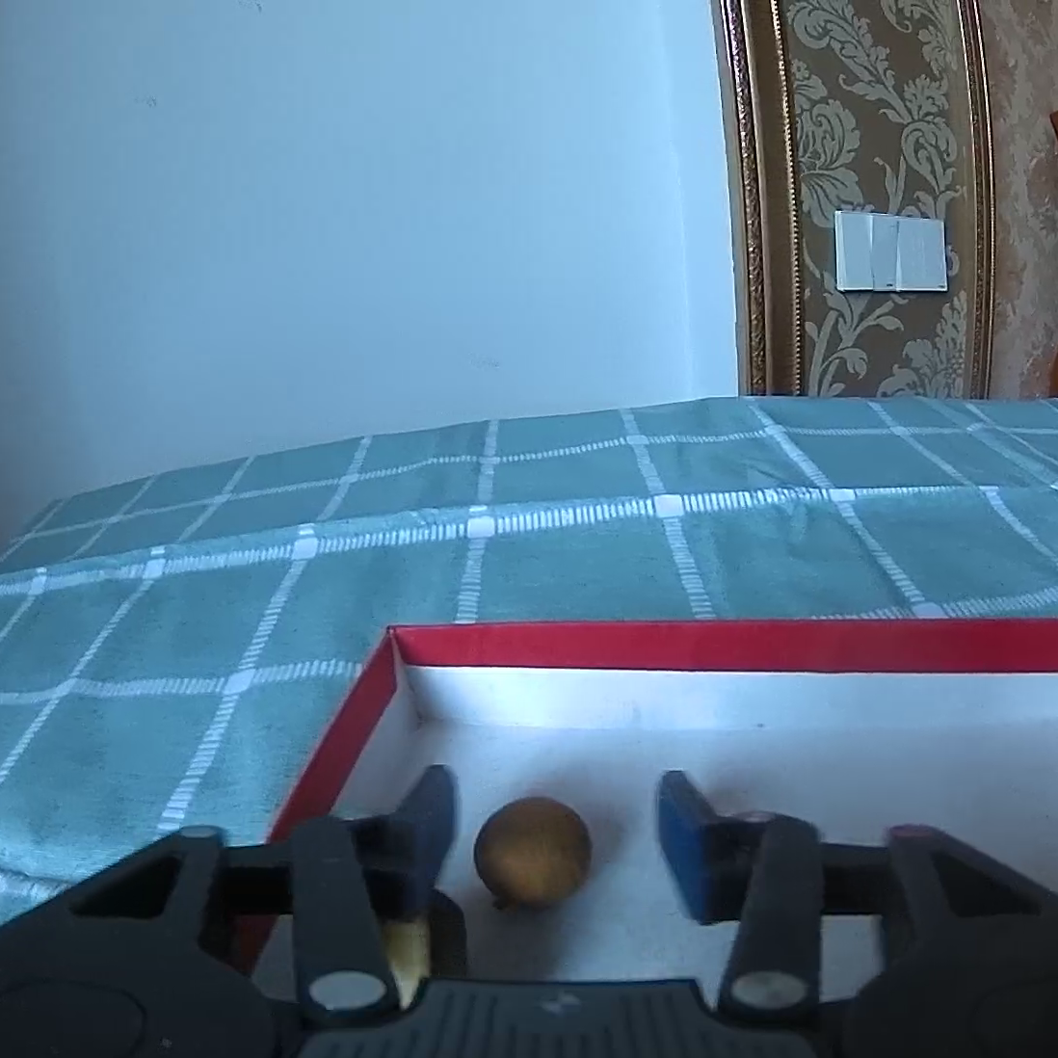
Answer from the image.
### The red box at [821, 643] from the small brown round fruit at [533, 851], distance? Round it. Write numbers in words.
Ten centimetres

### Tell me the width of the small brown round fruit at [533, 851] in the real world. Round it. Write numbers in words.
Three centimetres

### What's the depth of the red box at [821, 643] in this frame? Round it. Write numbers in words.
Twenty centimetres

